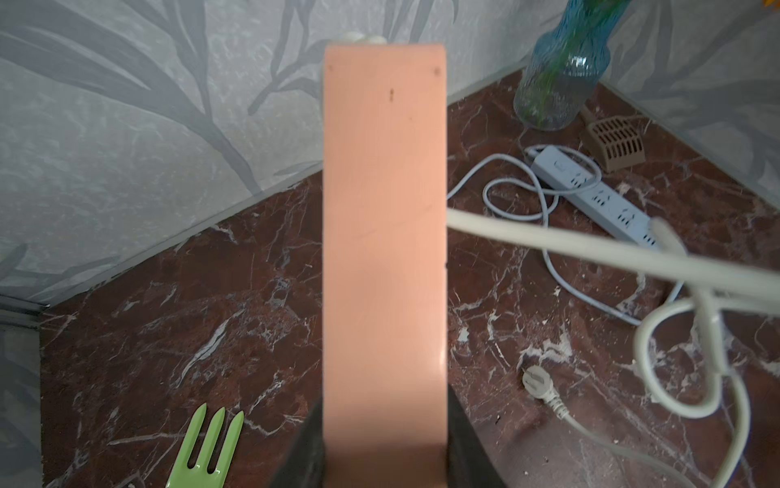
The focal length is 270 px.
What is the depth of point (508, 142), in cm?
53.6
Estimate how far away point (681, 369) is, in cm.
36.2
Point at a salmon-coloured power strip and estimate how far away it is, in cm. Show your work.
Location: (386, 83)
Edges: (323, 266), (445, 266)
Span in the image = 445 - 323 = 122 px
Actual span ≈ 3.0 cm
Depth = focal length · actual span / span in the image = 270 · 3.0 / 122 = 6.6 cm
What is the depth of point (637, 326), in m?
0.387
